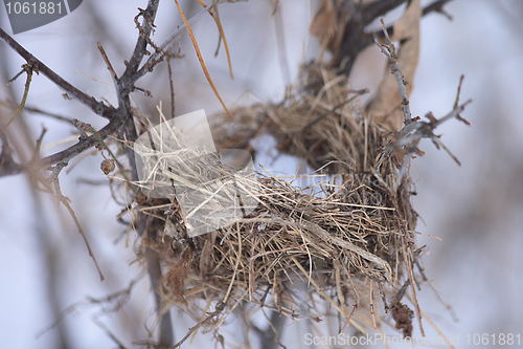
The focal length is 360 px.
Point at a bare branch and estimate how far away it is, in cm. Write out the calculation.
Pixel: (395, 71)
Edges: (380, 18), (409, 121)
Size in pixels = sqrt((409 - 380)**2 + (121 - 18)**2) = 107 px
Real size ~ 3.4 cm
Distance from the camera = focal length * real size / size in pixels = 360 * 3.4 / 107 = 11.4 cm
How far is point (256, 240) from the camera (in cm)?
13.9
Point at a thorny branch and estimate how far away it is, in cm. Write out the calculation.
Pixel: (411, 123)
Edges: (382, 18), (458, 164)
Size in pixels = sqrt((458 - 382)**2 + (164 - 18)**2) = 165 px
Real size ~ 4.8 cm
Distance from the camera = focal length * real size / size in pixels = 360 * 4.8 / 165 = 10.5 cm
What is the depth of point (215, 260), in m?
0.147
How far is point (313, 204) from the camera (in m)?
0.148
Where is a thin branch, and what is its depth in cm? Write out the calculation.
Pixel: (71, 212)
Edges: (52, 169), (103, 280)
Size in pixels = sqrt((103 - 52)**2 + (280 - 169)**2) = 122 px
Real size ~ 4.0 cm
Distance from the camera = focal length * real size / size in pixels = 360 * 4.0 / 122 = 11.8 cm
